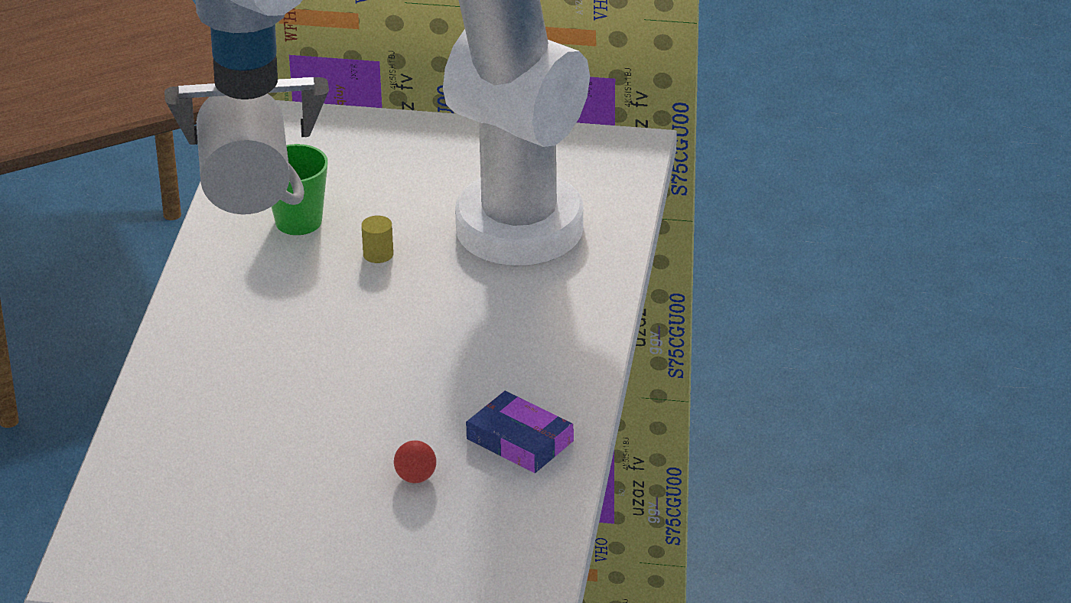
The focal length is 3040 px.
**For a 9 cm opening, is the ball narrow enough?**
yes

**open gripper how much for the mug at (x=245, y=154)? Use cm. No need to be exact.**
8 cm

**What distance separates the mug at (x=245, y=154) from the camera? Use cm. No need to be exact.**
273 cm

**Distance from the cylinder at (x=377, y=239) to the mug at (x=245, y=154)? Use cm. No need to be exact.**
48 cm

